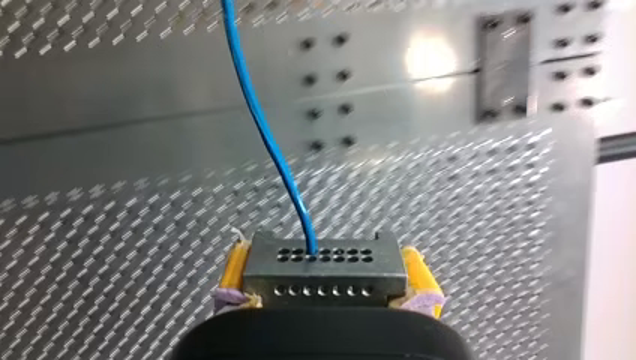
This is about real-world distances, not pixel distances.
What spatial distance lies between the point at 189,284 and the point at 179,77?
0.636 feet

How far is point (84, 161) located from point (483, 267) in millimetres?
392

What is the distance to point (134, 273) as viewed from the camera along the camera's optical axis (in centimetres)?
42.5

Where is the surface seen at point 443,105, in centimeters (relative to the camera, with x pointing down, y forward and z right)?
(-8.0, 41.4, 11.3)

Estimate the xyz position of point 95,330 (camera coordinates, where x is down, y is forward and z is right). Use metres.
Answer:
(0.135, 0.445, -0.220)

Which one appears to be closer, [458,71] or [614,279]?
[458,71]

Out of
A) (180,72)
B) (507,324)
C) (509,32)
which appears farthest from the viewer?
(507,324)

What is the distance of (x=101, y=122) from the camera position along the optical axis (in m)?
0.380

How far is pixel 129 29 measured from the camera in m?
0.369

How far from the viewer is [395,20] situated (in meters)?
0.388

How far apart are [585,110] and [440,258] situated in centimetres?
19.9

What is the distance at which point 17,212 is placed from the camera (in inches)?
15.31

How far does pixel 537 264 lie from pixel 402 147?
19.9 centimetres

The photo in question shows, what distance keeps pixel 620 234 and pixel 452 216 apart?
19.8 cm

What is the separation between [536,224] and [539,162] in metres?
0.064

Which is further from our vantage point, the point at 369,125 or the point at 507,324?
the point at 507,324

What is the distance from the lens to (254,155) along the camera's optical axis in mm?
404

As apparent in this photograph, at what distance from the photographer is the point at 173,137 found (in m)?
0.391

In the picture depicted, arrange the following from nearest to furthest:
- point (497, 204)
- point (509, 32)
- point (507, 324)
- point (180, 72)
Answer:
point (180, 72) → point (509, 32) → point (497, 204) → point (507, 324)

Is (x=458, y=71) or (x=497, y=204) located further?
(x=497, y=204)

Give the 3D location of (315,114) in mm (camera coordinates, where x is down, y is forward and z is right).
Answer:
(-70, 402, -4)

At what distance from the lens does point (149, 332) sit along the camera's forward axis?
17.87 inches

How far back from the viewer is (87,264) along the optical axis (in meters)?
0.413
